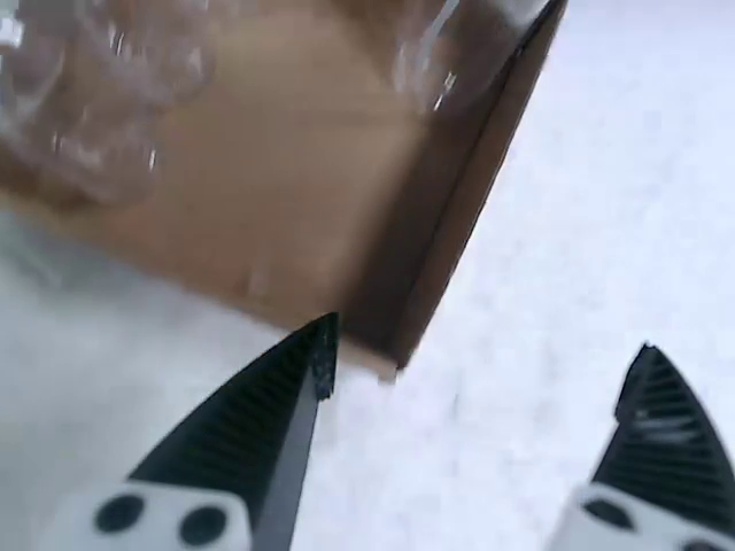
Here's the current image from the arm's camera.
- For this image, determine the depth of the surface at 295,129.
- Maybe 0.217m.
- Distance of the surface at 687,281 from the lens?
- 0.231m.
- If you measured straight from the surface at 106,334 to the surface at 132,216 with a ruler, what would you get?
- Somewhere around 0.047m.
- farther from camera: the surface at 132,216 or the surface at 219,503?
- the surface at 132,216
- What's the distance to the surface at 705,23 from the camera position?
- It's roughly 0.249m from the lens.
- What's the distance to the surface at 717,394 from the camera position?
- The surface at 717,394 sits about 0.227m away.
